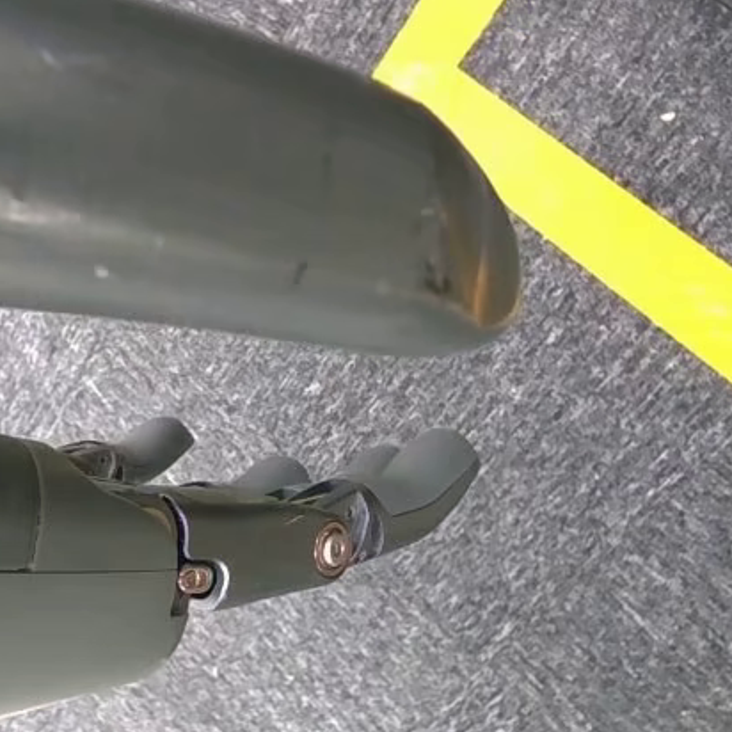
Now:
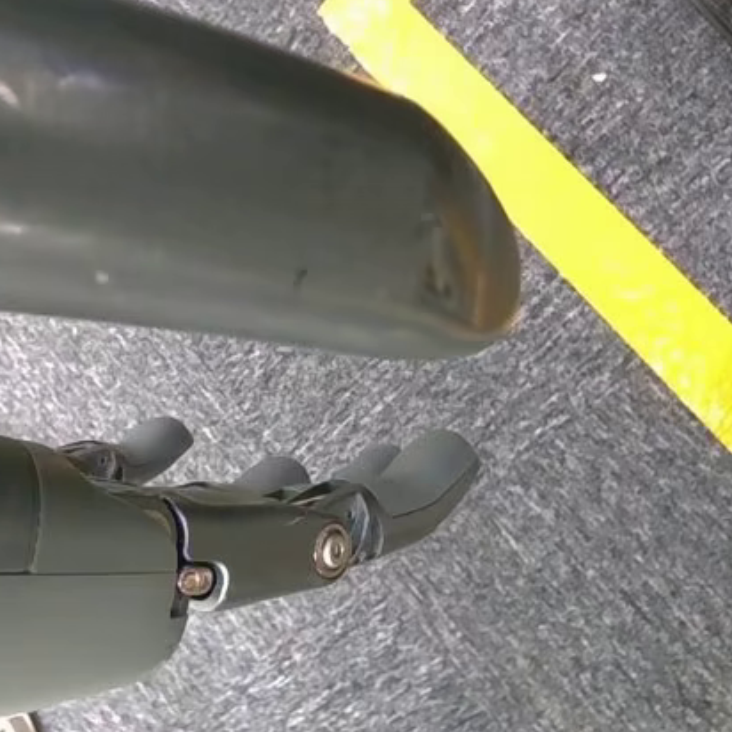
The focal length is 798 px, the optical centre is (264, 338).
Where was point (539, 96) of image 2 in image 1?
[605, 143]
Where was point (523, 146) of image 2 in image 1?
[594, 194]
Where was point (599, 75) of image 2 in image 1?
[667, 114]
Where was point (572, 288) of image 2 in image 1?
[669, 336]
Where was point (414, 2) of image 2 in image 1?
[463, 66]
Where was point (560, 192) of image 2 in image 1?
[640, 237]
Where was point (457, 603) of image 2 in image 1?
[583, 690]
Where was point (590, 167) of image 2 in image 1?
[671, 209]
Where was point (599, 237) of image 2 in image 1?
[691, 279]
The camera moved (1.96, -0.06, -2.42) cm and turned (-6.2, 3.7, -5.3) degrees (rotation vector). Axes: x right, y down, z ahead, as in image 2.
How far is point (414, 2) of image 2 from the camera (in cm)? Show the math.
Same point in image 1: (463, 66)
Lens distortion: small
Corrected for the turn = (463, 66) rotated by (6.2, -3.7, 5.3) degrees = (445, -11)
Parallax in x = 445 - 414 = 31 px
Pixels from centre = 445 - 264 = 181 px
Depth = (focal length × move right - pixels from centre × move ahead) / parallax = (798 × 1.96 - 181 × (-2.42)) / 31 = (1564.08 - (-438.02)) / 31 = 2002.1 / 31 = 64.6 cm
